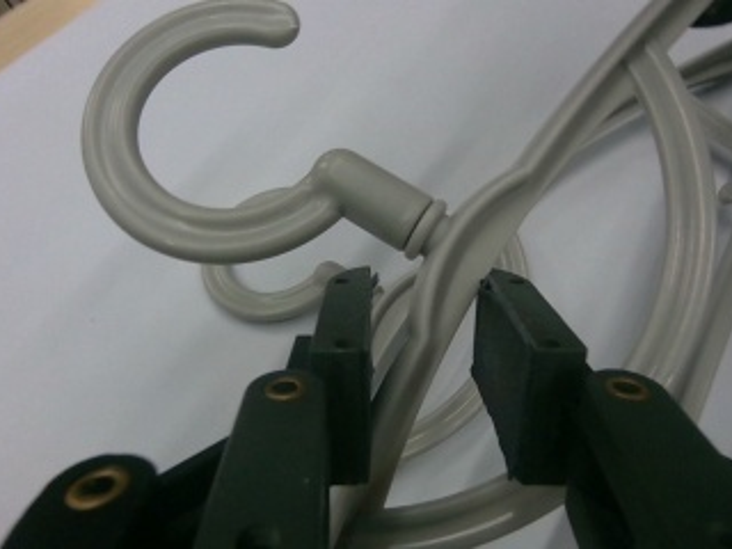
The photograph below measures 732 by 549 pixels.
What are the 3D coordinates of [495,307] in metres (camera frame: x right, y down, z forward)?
(0.024, 0.006, 0.089)

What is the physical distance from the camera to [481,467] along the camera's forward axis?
15.9 cm

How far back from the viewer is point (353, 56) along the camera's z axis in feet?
0.891

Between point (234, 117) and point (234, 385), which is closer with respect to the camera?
point (234, 385)

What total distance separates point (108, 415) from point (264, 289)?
0.071m

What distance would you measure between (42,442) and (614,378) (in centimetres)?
19.1

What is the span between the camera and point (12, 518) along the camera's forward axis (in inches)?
6.56

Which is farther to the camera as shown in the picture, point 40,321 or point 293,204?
point 40,321

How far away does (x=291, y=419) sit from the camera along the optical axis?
0.065m

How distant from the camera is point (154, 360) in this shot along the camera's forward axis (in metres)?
0.191

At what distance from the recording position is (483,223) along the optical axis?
9.0cm

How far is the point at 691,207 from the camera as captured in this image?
108 mm

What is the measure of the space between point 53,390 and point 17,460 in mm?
26

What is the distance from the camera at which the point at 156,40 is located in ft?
0.370

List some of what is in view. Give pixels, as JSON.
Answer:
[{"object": "top hanger", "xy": [472, 229]}]

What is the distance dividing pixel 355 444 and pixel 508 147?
18.6 cm

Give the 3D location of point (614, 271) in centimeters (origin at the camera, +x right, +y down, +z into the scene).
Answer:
(9.7, -0.1, 18.9)
